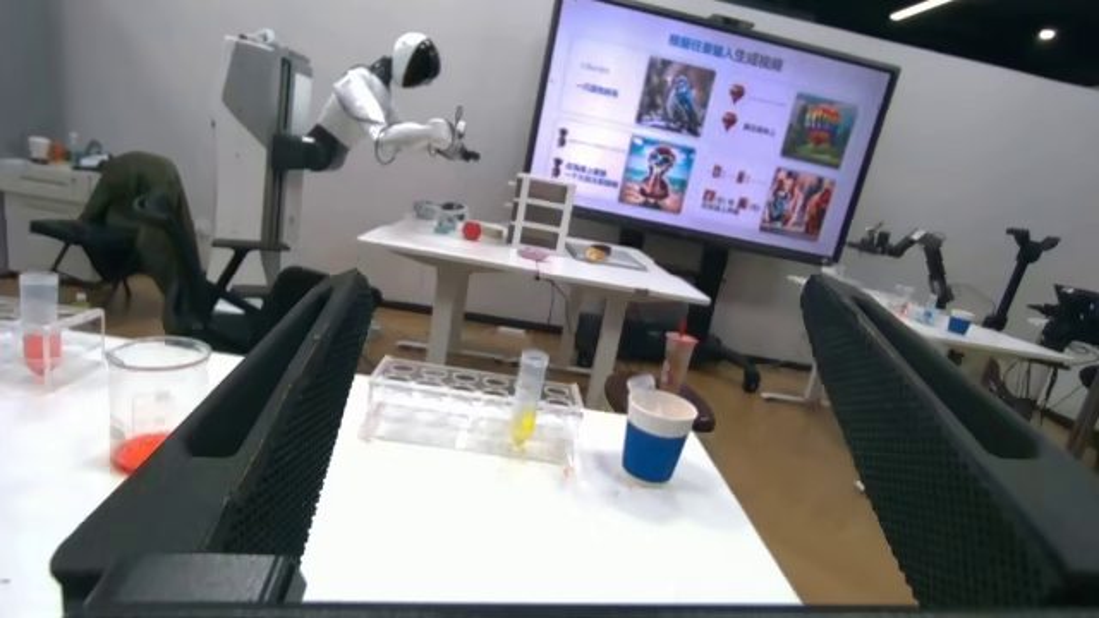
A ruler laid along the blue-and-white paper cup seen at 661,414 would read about 10.4 centimetres.
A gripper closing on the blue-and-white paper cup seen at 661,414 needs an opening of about 6.6 centimetres.
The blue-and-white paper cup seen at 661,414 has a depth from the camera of 65.7 centimetres.
